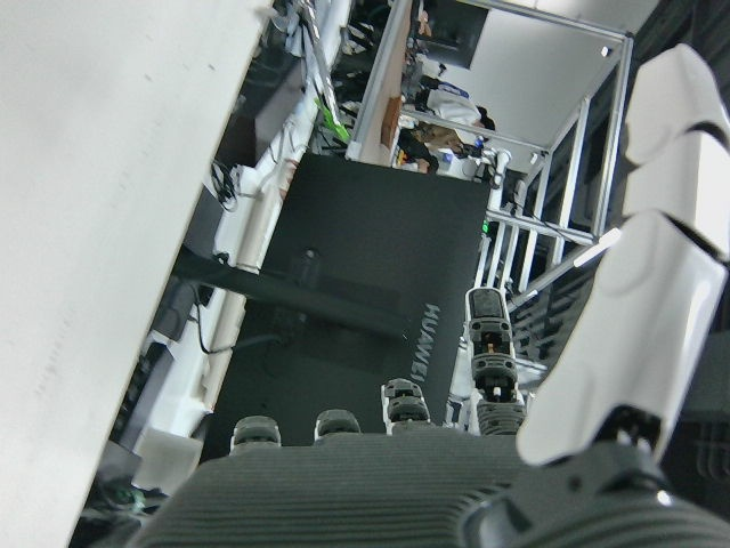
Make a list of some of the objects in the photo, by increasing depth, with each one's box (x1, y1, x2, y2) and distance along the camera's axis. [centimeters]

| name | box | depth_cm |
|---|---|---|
| black cable | [188, 284, 283, 355] | 73.0 |
| black cable | [211, 160, 237, 212] | 80.6 |

